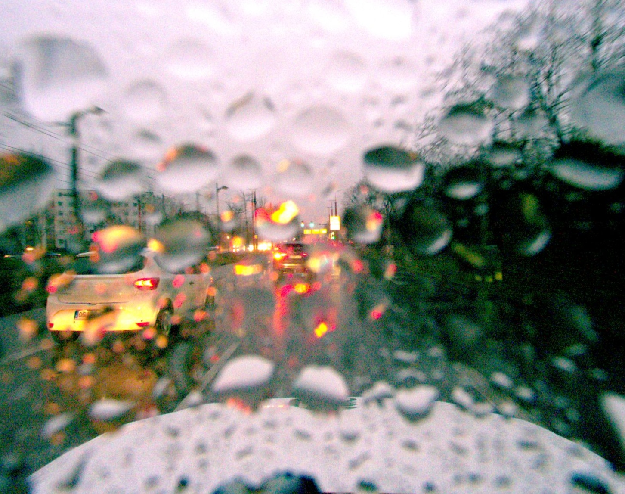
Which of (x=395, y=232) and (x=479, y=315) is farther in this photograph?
(x=395, y=232)

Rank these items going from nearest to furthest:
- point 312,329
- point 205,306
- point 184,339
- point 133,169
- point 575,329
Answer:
1. point 184,339
2. point 575,329
3. point 205,306
4. point 312,329
5. point 133,169

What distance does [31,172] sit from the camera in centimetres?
2893

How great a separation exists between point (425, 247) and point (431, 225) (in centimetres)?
621

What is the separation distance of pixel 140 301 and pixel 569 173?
67.4 ft

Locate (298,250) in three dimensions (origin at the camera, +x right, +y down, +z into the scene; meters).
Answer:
(-0.55, 0.12, 17.12)

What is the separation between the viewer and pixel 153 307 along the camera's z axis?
20.1ft

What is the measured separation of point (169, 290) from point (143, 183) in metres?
14.9

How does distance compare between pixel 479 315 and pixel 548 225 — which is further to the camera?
pixel 548 225

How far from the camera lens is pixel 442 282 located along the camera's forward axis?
51.2 ft

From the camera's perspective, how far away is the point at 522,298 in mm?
9758

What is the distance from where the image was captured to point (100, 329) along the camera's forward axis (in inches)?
218

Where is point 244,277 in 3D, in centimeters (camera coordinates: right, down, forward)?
(-269, 119, 1687)

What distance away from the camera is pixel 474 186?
98.8 feet

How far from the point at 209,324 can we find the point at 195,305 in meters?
0.51

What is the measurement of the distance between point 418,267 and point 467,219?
796cm

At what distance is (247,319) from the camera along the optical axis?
8.20 metres

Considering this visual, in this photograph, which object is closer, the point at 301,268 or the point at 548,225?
the point at 301,268

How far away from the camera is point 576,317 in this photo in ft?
24.0

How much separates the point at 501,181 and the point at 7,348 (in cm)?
2606

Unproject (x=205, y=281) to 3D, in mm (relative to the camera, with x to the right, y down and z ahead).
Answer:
(-2224, 705, 8814)

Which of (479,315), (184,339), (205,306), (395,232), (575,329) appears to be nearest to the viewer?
(184,339)

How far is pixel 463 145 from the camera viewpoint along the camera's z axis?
58.1 ft
